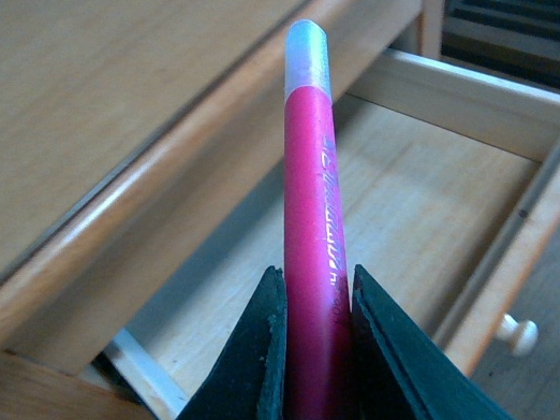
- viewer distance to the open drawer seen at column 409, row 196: 38.7 centimeters
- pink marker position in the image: column 312, row 239
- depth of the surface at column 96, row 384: 26.8 centimeters
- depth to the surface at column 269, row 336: 7.6 centimeters
